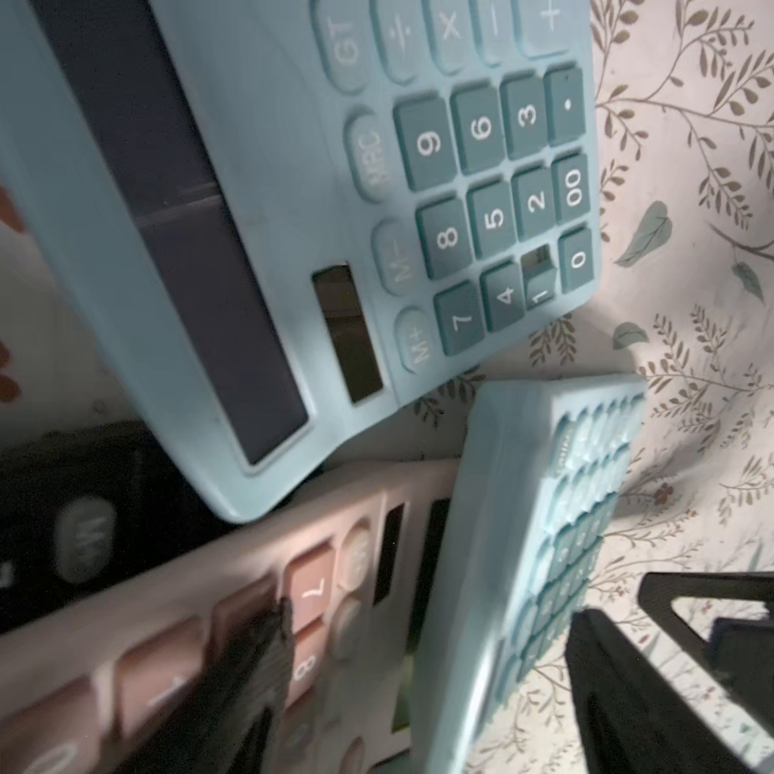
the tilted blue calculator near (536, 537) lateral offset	3.2cm right
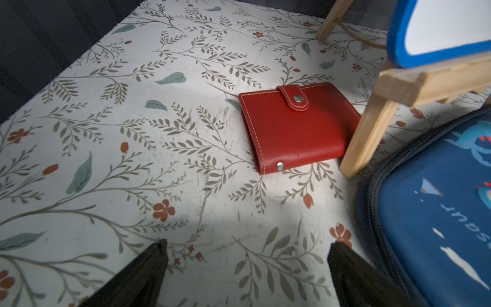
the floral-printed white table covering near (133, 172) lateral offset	8.4cm left
